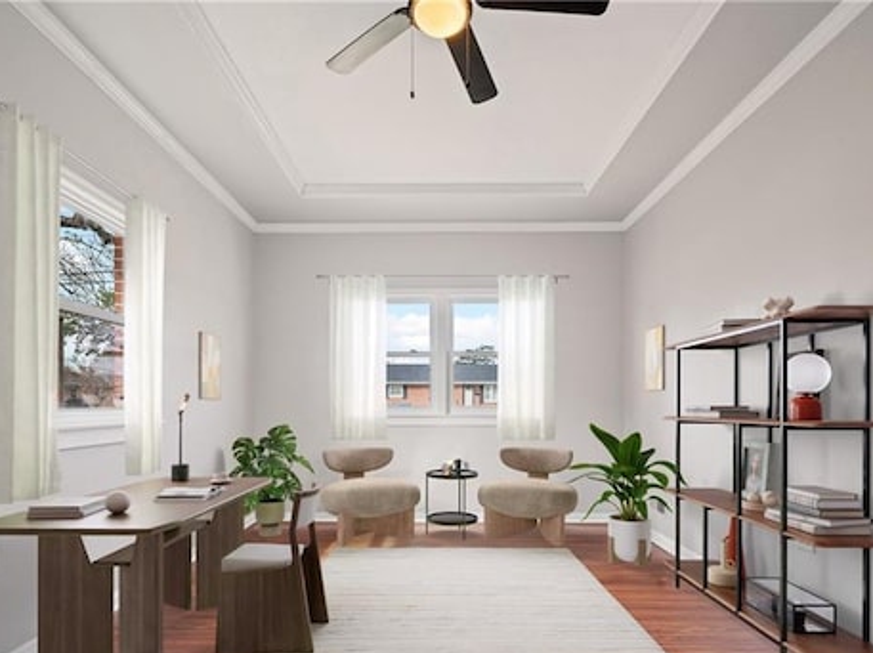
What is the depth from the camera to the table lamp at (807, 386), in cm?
243.4
